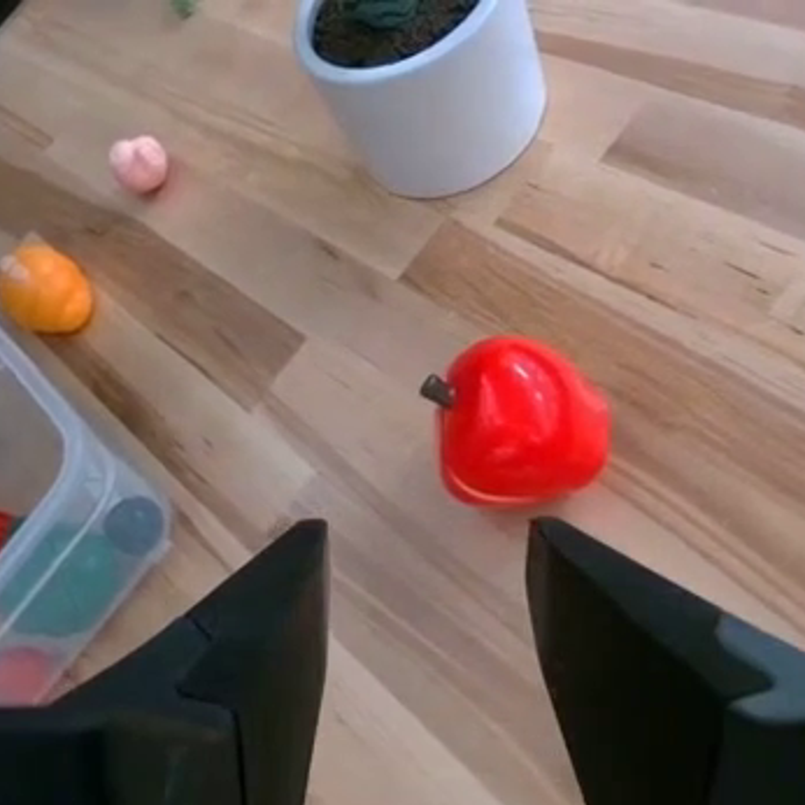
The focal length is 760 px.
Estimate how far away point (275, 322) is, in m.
0.363
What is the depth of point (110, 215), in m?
0.448
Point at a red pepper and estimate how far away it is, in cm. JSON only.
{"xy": [522, 419], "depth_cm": 23.9}
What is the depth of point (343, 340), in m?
0.342
